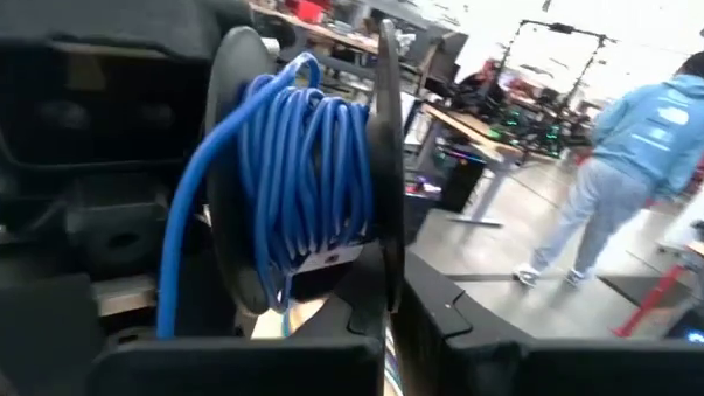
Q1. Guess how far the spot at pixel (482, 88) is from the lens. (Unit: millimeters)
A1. 3705

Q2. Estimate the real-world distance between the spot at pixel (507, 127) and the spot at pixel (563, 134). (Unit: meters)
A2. 0.582

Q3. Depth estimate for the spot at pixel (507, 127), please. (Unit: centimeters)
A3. 339.8

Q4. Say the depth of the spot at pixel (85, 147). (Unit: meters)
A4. 0.088

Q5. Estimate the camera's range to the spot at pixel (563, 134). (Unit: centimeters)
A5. 349.9

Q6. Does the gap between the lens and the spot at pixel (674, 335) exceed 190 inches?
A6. No

